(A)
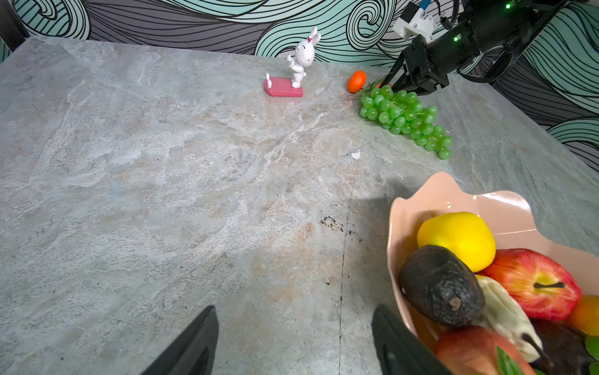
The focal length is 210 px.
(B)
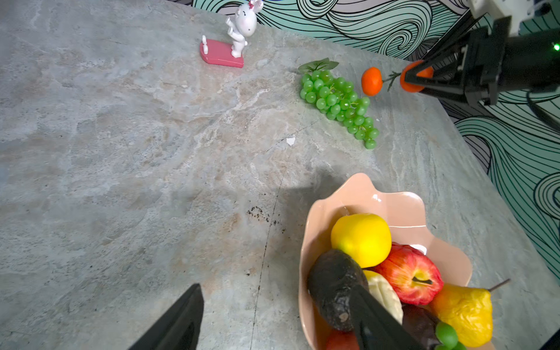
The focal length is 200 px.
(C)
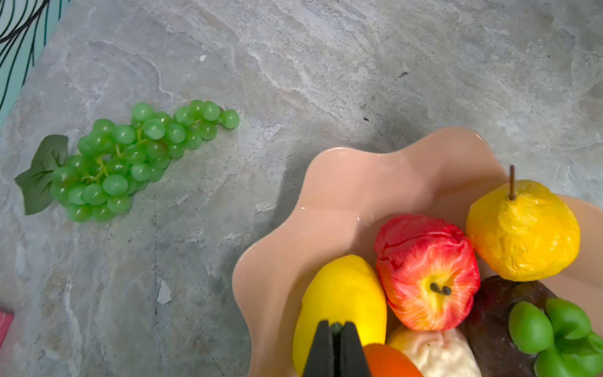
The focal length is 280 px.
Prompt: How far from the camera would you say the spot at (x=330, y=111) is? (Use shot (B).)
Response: about 37.9 centimeters

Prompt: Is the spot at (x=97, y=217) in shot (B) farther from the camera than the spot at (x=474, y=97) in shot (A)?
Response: no

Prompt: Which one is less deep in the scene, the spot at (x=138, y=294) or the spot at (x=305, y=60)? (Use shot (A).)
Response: the spot at (x=138, y=294)

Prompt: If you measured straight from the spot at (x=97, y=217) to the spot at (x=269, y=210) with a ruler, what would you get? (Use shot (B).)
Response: about 19.2 centimeters

